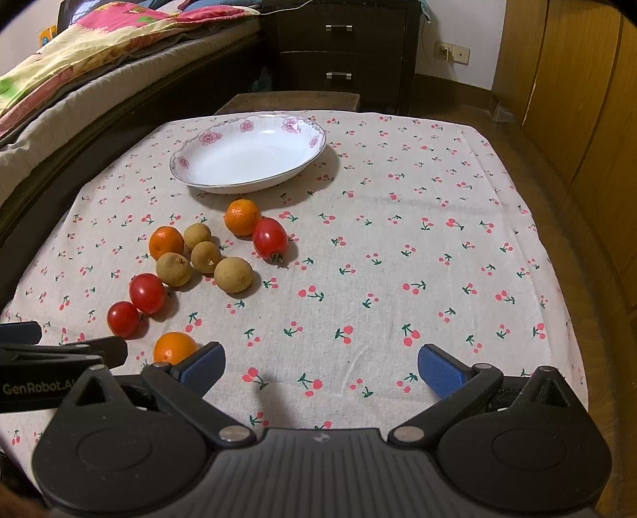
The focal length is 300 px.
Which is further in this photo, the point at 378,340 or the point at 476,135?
the point at 476,135

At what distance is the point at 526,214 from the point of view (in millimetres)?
272

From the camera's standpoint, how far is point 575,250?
0.574 metres

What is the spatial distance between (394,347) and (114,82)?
0.559m

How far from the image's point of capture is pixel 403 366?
0.185m

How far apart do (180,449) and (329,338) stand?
0.158 m

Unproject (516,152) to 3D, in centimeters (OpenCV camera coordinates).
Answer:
(76.9, -49.2, 90.4)

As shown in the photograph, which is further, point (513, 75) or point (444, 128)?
point (513, 75)

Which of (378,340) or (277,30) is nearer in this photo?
(378,340)

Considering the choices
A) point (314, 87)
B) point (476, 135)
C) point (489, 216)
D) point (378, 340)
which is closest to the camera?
point (378, 340)

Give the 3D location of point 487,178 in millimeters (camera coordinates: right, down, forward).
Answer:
(206, -122, 312)

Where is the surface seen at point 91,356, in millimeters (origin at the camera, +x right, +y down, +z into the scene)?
(-85, 29, 82)

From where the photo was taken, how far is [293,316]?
0.212 meters

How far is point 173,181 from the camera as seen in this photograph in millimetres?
324

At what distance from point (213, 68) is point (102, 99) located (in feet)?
1.335

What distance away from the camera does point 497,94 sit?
40.24 inches

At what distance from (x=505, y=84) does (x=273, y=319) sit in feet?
4.665

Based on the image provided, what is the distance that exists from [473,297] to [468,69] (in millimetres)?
1442

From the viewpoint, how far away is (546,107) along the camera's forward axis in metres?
0.649

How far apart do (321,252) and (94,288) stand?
22.4 cm

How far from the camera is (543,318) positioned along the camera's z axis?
0.195 meters

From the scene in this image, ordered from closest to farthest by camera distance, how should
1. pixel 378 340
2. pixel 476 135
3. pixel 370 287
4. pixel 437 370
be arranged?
pixel 437 370 → pixel 378 340 → pixel 370 287 → pixel 476 135

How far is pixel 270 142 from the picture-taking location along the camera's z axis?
1.181 feet
